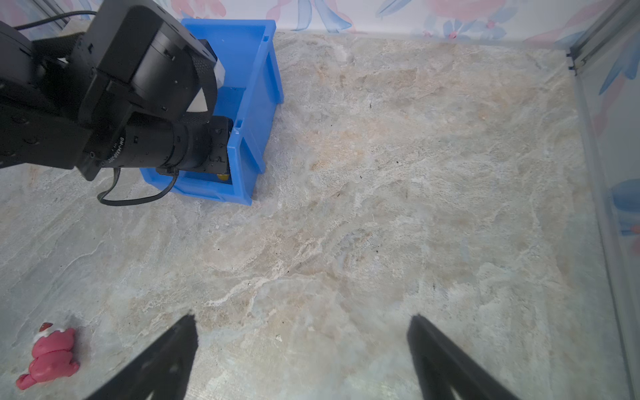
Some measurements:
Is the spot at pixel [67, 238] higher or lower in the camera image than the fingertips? The spot at pixel [67, 238] is higher in the camera image.
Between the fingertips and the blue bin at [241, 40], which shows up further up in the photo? The blue bin at [241, 40] is further up in the photo.
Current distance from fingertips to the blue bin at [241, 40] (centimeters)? About 38.9 cm from the blue bin at [241, 40].
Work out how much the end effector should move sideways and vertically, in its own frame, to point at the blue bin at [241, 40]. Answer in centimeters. Move the gripper 9.6 cm left and 13.5 cm up.
